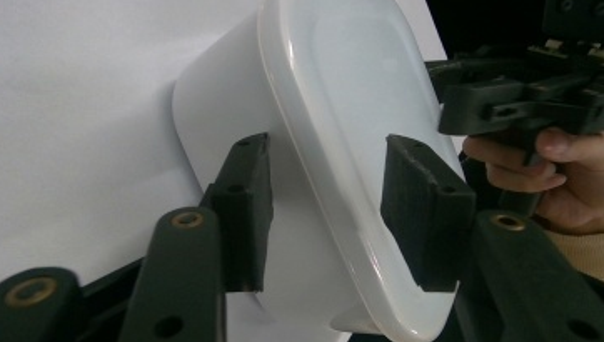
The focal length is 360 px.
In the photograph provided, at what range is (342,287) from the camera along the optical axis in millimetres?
114

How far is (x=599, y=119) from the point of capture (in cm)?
16.8

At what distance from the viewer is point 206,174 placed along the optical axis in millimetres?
132

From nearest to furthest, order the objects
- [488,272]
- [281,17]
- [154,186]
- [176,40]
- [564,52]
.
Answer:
1. [488,272]
2. [281,17]
3. [154,186]
4. [176,40]
5. [564,52]

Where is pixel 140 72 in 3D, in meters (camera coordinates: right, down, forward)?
(-0.059, -0.036, 0.132)

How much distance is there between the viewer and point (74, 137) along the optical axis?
0.357ft

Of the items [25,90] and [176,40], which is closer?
[25,90]

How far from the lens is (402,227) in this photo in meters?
0.087

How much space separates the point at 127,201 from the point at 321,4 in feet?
0.286

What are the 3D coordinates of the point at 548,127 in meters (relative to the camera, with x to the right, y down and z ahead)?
(0.124, -0.022, 0.180)

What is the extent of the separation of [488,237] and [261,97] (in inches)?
2.69

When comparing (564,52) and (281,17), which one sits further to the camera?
(564,52)

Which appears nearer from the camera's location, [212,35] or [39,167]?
[39,167]

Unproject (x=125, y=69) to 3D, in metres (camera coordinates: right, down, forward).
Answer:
(-0.062, -0.036, 0.128)

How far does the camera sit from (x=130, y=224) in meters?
0.116

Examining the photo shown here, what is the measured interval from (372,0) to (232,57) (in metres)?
0.064

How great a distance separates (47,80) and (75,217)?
42 mm

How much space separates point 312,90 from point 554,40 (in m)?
0.210

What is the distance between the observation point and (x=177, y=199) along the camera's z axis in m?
0.131

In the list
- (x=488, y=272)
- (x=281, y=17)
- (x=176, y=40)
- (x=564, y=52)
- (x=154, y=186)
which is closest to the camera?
(x=488, y=272)

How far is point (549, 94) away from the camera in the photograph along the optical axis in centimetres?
16.9

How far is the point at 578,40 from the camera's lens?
21.3 cm
